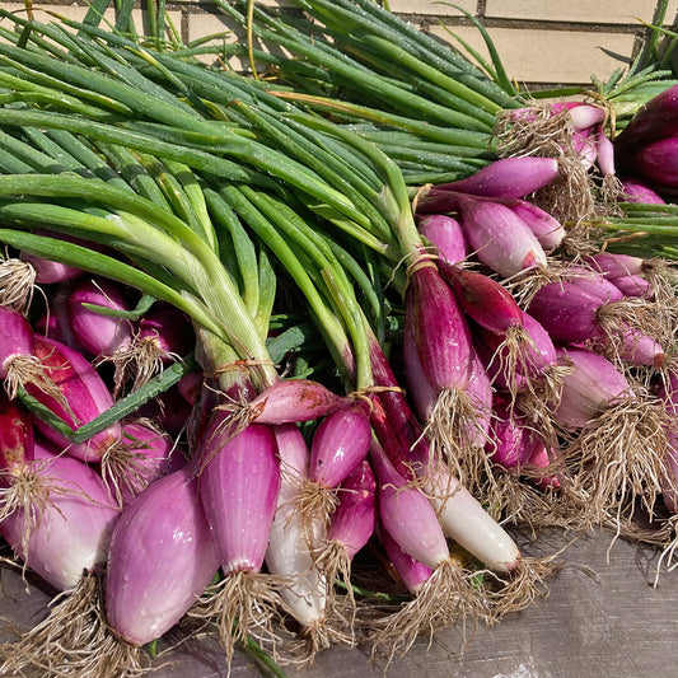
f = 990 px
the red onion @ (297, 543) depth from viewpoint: 53 centimetres.
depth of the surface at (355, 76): 77 centimetres.
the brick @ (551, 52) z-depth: 101 centimetres.
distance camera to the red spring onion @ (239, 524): 49 centimetres.
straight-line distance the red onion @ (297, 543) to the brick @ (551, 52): 66 centimetres.
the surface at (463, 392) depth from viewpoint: 55 centimetres.
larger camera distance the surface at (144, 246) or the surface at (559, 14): The surface at (559, 14).
